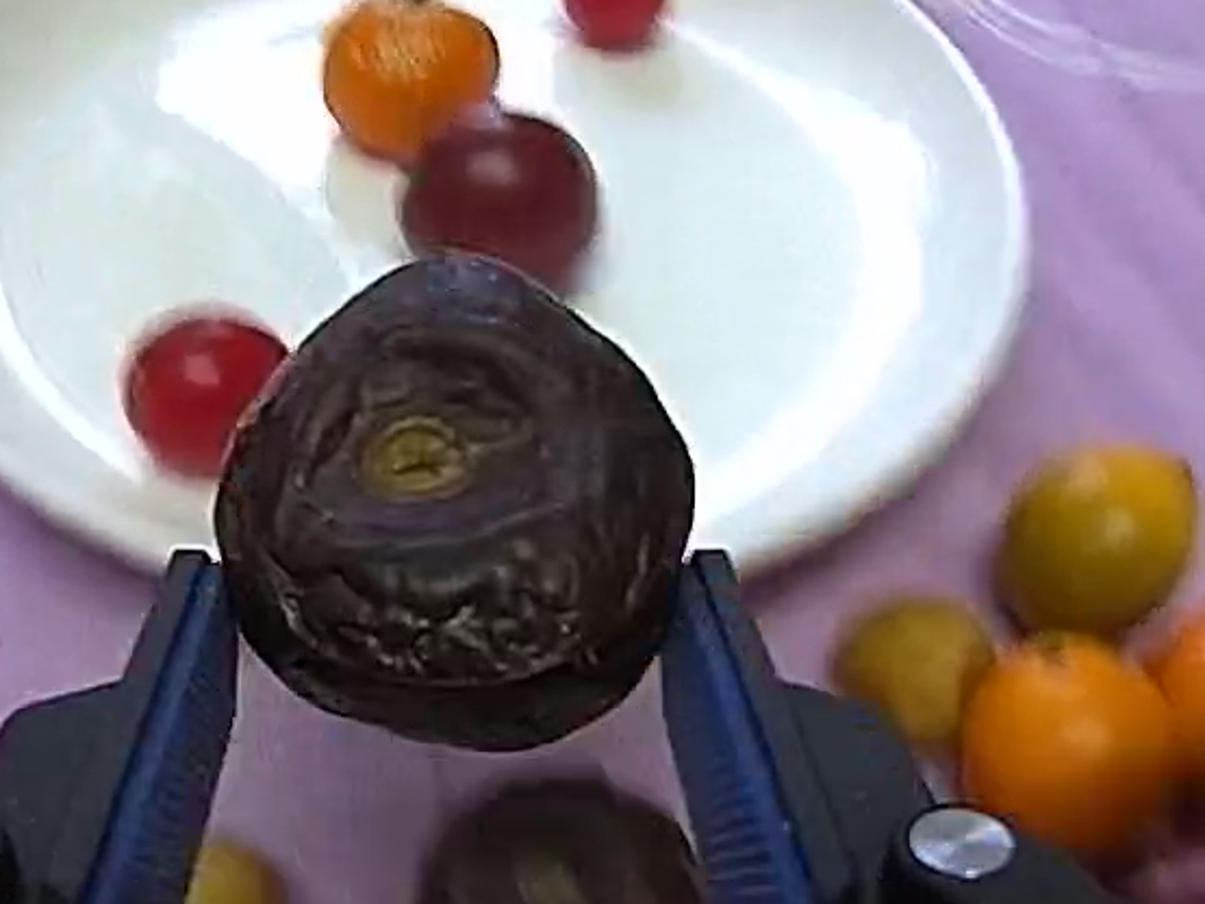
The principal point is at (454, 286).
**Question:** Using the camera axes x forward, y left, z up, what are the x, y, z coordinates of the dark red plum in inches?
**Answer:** (10.3, -0.4, 0.5)

